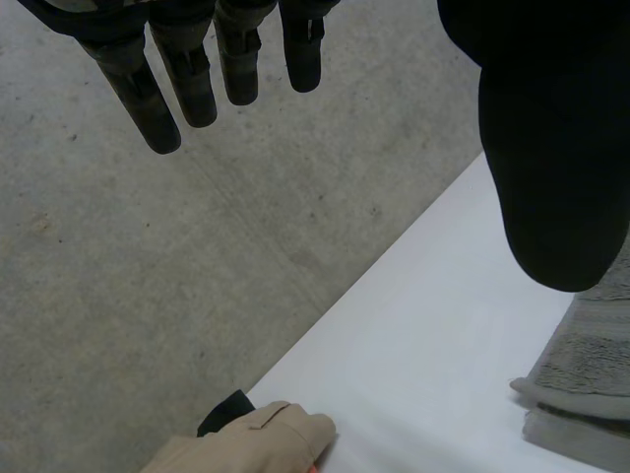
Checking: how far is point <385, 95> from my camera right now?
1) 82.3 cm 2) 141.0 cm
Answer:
1
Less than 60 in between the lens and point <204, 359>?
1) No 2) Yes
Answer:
2
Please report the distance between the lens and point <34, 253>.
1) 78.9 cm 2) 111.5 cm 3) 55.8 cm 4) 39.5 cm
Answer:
3
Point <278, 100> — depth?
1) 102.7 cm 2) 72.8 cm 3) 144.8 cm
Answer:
2
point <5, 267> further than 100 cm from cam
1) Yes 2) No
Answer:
2
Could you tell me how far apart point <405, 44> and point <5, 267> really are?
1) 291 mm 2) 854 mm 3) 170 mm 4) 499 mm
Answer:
2
